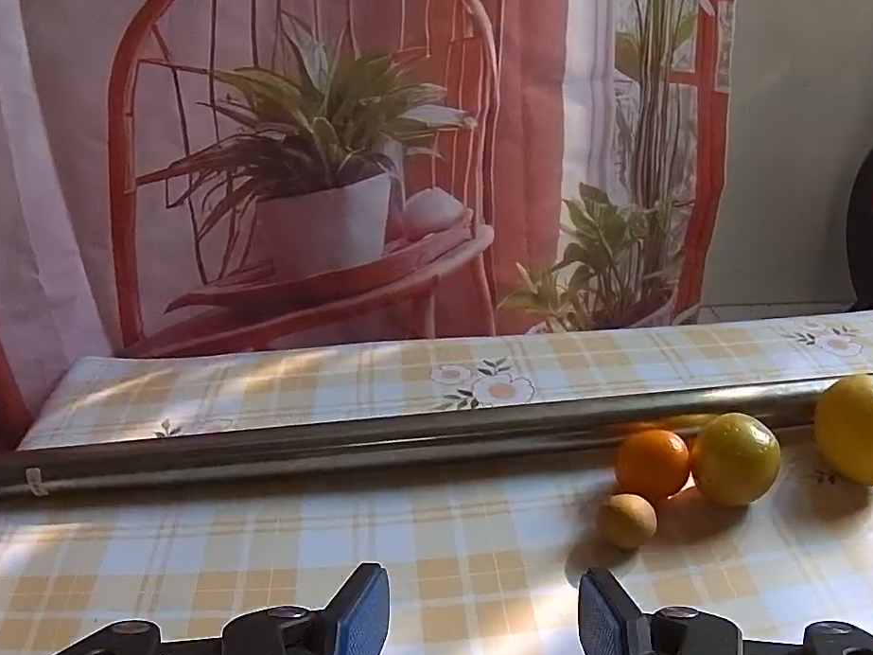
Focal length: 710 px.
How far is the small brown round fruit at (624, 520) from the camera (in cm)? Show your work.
Real size ≈ 2.8 cm
Opposite edges: (600, 507), (652, 536)
Size in the image = sqrt((652 - 600)^2 + (536 - 507)^2) = 60 px
Distance from the camera = focal length * real size / size in the image = 710 * 2.8 / 60 = 33.1 cm
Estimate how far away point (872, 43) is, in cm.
124.2
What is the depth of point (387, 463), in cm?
37.0
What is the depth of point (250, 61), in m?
0.506
